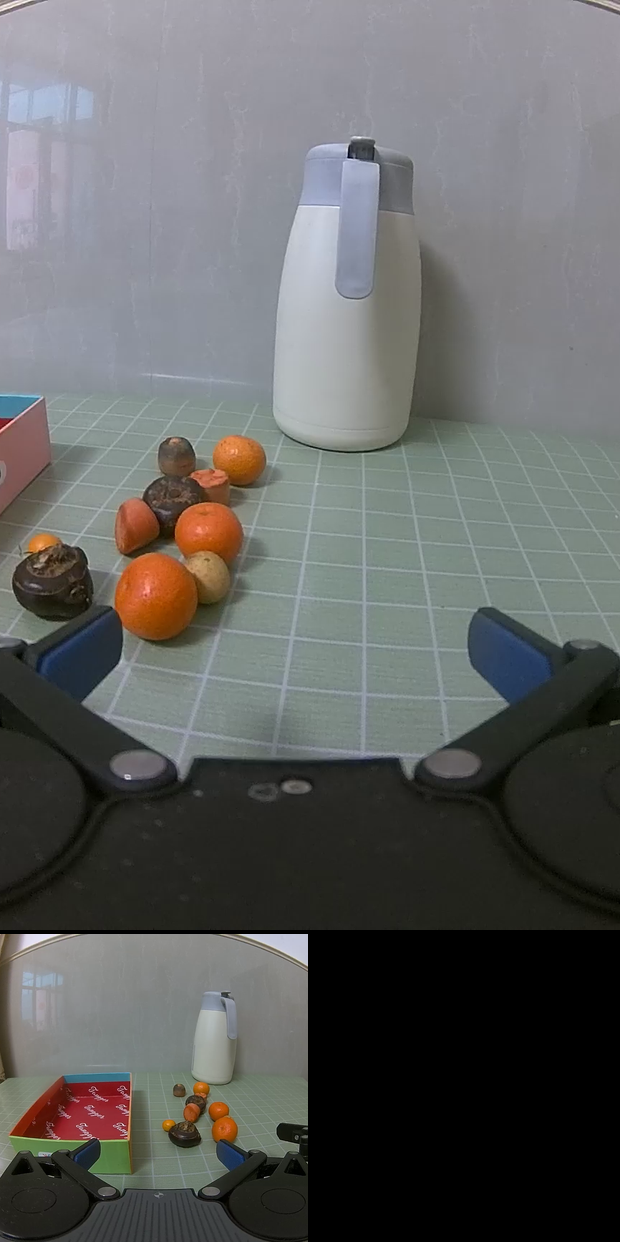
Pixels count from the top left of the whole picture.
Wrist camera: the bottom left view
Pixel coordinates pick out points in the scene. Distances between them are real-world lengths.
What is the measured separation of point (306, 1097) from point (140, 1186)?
57.5 cm

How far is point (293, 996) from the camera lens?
49.4 centimetres

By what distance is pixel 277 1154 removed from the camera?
0.738ft

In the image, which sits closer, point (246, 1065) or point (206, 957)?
point (206, 957)

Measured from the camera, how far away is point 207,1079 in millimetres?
495

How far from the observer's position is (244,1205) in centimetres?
4.6

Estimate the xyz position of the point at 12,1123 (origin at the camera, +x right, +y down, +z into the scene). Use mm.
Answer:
(-305, 71, 285)

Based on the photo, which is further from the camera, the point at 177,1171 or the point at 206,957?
the point at 206,957

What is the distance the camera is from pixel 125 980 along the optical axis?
50.2 centimetres

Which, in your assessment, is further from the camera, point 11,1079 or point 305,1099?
point 11,1079

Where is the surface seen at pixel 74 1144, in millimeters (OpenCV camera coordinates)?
(-90, 63, 178)

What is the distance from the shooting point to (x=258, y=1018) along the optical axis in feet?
1.78

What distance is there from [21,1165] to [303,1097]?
65.3cm

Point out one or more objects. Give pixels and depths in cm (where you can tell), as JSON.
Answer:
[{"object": "empty colourful box", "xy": [71, 1140]}, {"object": "small kumquat", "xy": [168, 1125], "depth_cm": 28.9}, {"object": "white thermos jug", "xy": [215, 1040], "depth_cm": 44.9}]

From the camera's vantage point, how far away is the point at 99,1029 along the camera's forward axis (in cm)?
56.1

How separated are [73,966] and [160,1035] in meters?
0.41

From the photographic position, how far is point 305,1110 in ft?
1.15

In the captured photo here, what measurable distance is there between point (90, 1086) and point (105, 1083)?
0.04 meters
